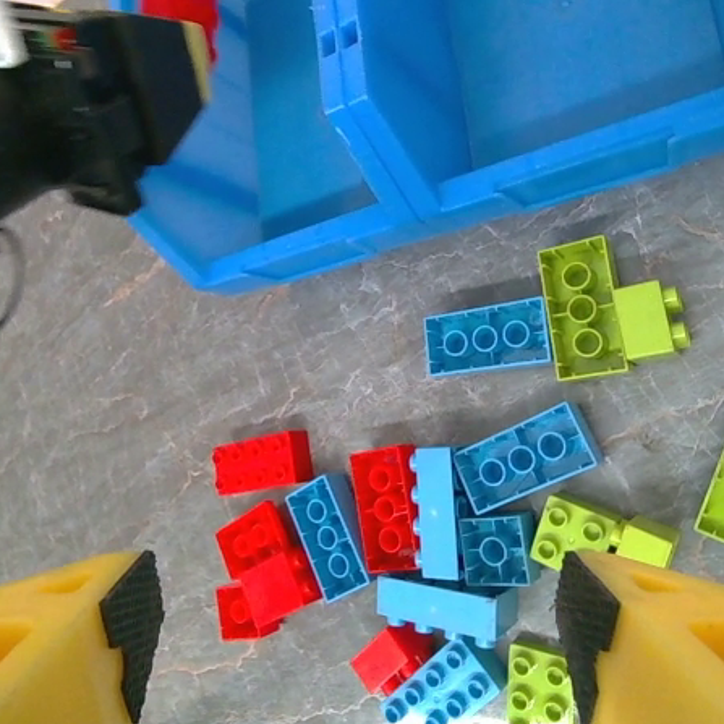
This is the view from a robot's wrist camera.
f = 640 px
Question: If rows were numbered upward starting from the bottom edge, which of the light blue lego at x=551, y=447 or the light blue brick at x=501, y=334 would be in a lower-numbered row?
Answer: the light blue lego

Question: Which edge of the light blue lego at x=551, y=447, left or right as the camera sees it, should a person grab to hold it at the end farthest from the gripper?
Answer: right

